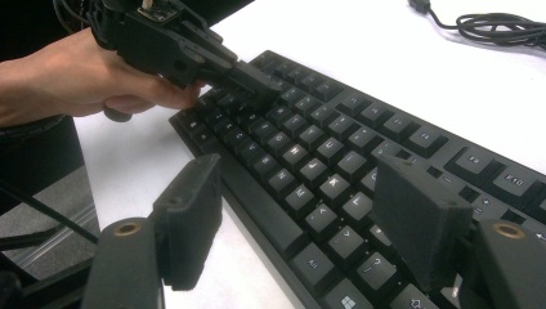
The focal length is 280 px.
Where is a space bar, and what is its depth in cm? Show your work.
Pixel: (277, 227)
Endpoints: (242, 207), (262, 188)
Size in the image = sqrt((262 - 242)**2 + (207 - 188)**2) = 28 px
Real size ~ 1.7 cm
Depth = focal length * real size / size in the image = 280 * 1.7 / 28 = 17.0 cm
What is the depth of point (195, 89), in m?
0.24
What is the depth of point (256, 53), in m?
0.34
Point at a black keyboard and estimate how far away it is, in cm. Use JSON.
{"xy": [300, 151], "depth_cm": 18.8}
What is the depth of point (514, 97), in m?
0.19
